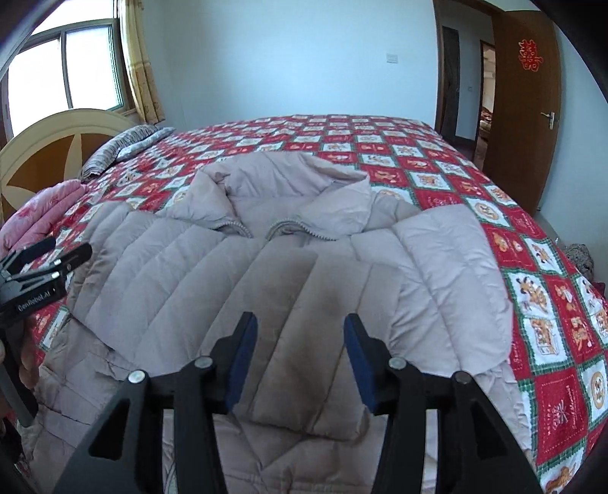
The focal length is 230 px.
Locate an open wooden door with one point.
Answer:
[528,114]

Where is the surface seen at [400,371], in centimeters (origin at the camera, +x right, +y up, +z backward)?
(3.5, -3.8, -6.7)

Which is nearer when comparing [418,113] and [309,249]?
[309,249]

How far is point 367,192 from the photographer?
27.4 centimetres

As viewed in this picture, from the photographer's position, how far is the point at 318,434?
114 mm

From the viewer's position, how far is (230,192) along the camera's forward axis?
0.352m

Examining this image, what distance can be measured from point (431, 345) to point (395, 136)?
2.305 feet

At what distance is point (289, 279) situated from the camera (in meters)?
0.195

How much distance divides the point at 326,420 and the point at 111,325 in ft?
0.614

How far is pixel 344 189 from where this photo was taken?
0.914 ft

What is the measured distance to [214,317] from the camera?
0.576ft

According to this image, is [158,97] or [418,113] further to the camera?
[418,113]

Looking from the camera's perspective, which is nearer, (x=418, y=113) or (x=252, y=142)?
(x=252, y=142)

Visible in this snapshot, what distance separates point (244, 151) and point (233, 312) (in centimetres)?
57.6

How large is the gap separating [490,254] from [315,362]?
0.584ft

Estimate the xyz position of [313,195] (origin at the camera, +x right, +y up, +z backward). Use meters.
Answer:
(0.024, 0.097, -0.340)

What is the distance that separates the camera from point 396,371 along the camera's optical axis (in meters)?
0.067

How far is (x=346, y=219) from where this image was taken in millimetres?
253
